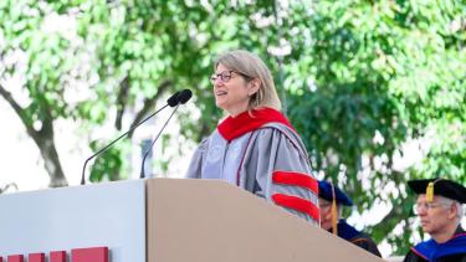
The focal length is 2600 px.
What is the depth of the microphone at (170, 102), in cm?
727.6
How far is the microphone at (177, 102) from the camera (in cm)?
738.5
